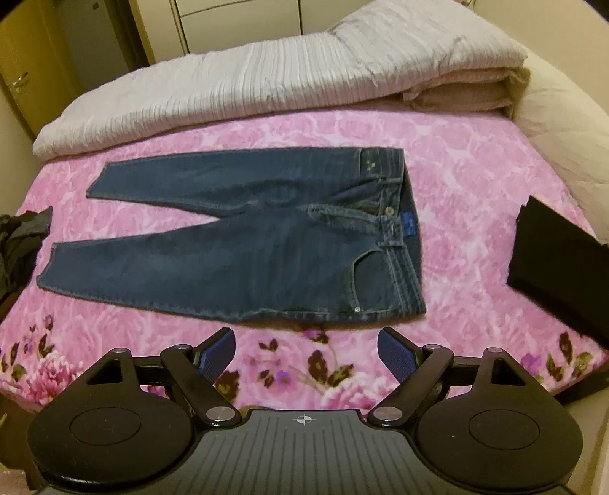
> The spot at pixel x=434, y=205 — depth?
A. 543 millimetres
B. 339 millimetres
A.
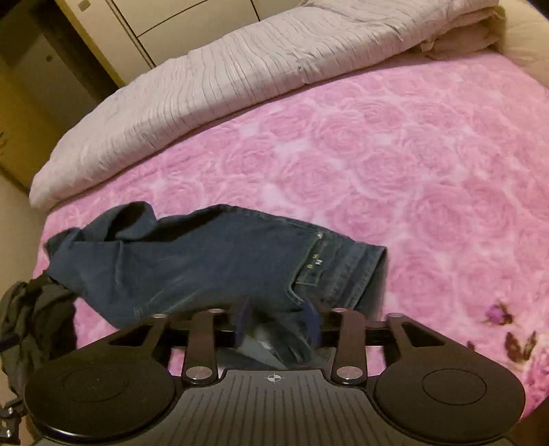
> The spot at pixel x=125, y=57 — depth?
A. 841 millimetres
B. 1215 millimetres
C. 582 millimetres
B.
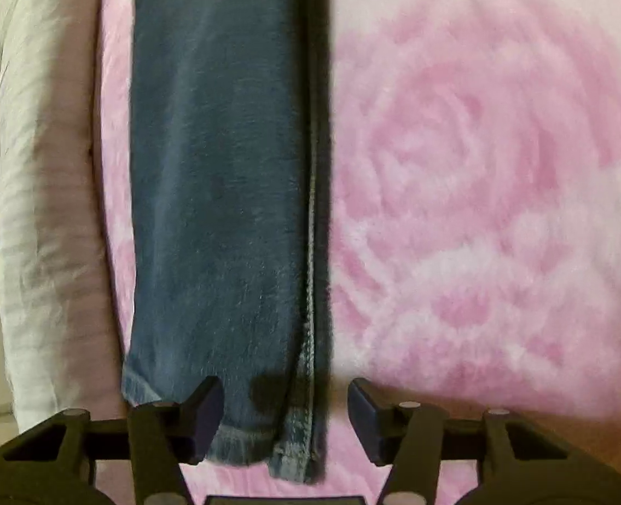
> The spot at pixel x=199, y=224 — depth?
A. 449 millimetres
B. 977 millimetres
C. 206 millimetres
C.
